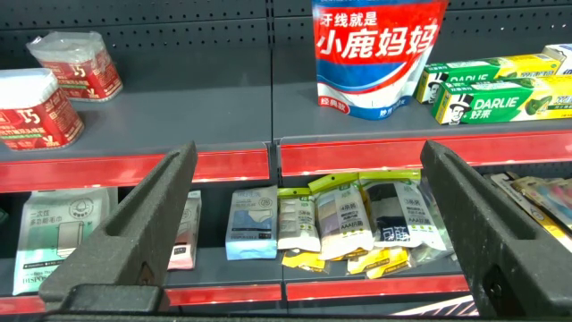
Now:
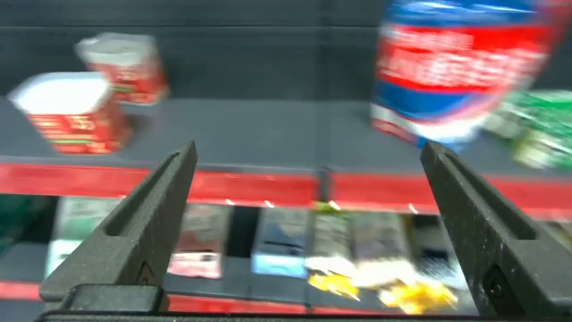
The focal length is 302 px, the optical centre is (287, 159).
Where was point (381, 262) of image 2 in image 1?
[346, 236]
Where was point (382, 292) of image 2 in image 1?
[348, 263]
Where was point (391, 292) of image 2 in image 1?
[356, 262]
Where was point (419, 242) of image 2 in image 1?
[375, 211]
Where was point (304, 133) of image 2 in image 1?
[253, 114]
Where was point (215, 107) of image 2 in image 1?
[170, 98]
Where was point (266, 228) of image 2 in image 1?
[235, 216]
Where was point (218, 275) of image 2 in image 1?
[191, 265]
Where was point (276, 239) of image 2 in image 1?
[245, 225]
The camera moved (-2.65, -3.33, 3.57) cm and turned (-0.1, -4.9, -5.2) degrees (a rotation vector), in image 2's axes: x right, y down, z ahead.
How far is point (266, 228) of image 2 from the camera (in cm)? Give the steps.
Match in image 1: (235, 216)
Lens distortion: small
With the camera's turn undone = (235, 216) rotated by (0.1, 4.9, 5.2) degrees = (256, 211)
Parallax in y = 211 - 228 = -17 px
Pixels from centre = 211 - 159 = 52 px
Depth = (focal length * move down - pixels from centre * move ahead) / parallax = (302 * (-3.33) - 52 * 3.57) / (-17) = (-1005.66 - 185.64) / (-17) = -1191.3 / (-17) = 70.1 cm
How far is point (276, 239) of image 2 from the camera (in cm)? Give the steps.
Match in image 1: (245, 225)
Lens distortion: small
With the camera's turn undone = (245, 225) rotated by (0.1, 4.9, 5.2) degrees = (265, 221)
Parallax in y = 221 - 239 = -18 px
Pixels from centre = 221 - 159 = 62 px
Depth = (focal length * move down - pixels from centre * move ahead) / parallax = (302 * (-3.33) - 62 * 3.57) / (-18) = (-1005.66 - 221.34) / (-18) = -1227 / (-18) = 68.2 cm
